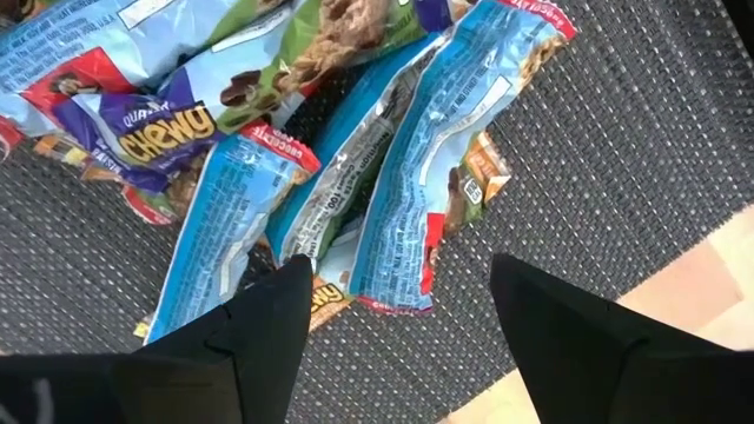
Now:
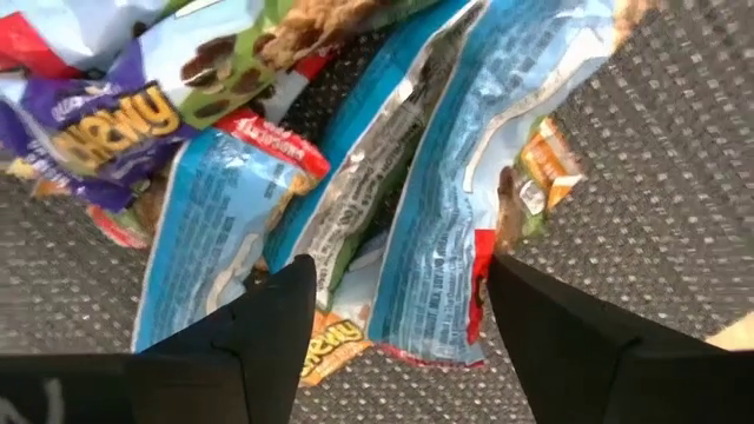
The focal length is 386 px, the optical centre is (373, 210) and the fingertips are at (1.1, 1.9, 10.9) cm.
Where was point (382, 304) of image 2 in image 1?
[359, 267]
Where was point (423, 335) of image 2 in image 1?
[389, 287]
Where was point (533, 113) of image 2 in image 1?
[469, 130]
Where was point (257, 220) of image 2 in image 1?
[266, 203]
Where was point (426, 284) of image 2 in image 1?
[391, 250]
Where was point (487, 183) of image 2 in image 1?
[439, 179]
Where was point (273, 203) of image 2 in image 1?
[279, 190]
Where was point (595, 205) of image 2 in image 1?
[524, 199]
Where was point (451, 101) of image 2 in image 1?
[410, 121]
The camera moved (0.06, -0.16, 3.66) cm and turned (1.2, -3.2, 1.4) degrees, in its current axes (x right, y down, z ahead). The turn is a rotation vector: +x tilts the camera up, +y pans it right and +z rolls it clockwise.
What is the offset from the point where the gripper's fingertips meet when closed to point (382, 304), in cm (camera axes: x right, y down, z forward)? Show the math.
In image 1: (359, 267)
Lens distortion: small
Corrected for the turn = (359, 267) rotated by (-1.2, 3.2, -1.4) degrees = (382, 275)
Shift in y = 275 − 304 = -29 px
Pixels from centre = 275 − 210 = 65 px
Depth = (focal length × move down − pixels from centre × move ahead) ÷ shift = (386 × (-0.16) − 65 × 3.66) ÷ (-29) = (-61.76 − 237.9) ÷ (-29) = -299.66 ÷ (-29) = 10.3 cm
Right of the camera = (x − centre x) × depth ÷ focal length = (382 − 373) × 10.3 ÷ 386 = 0.2 cm
Down from the camera = (y − centre y) × depth ÷ focal length = (304 − 210) × 10.3 ÷ 386 = 2.5 cm
From the fingertips = (right, down, depth) − fingertips = (0.2, 2.5, 10.3) − (1.1, 1.9, 10.9) = (-0.9, 0.6, -0.6) cm
Is that point where the fingertips would close? yes
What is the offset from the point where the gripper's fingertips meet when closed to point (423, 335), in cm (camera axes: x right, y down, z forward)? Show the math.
In image 1: (389, 287)
Lens distortion: small
Corrected for the turn = (389, 287) rotated by (-1.2, 3.2, -1.4) degrees = (413, 295)
Shift in y = 295 − 335 = -40 px
Pixels from centre = 295 − 210 = 85 px
Depth = (focal length × move down − pixels from centre × move ahead) ÷ shift = (386 × (-0.16) − 85 × 3.66) ÷ (-40) = (-61.76 − 311.1) ÷ (-40) = -372.86 ÷ (-40) = 9.3 cm
Right of the camera = (x − centre x) × depth ÷ focal length = (423 − 373) × 9.3 ÷ 386 = 1.2 cm
Down from the camera = (y − centre y) × depth ÷ focal length = (335 − 210) × 9.3 ÷ 386 = 3.0 cm
From the fingertips = (right, down, depth) − fingertips = (1.2, 3.0, 9.3) − (1.1, 1.9, 10.9) = (0.1, 1.1, -1.6) cm
Is that point where the fingertips would close? yes
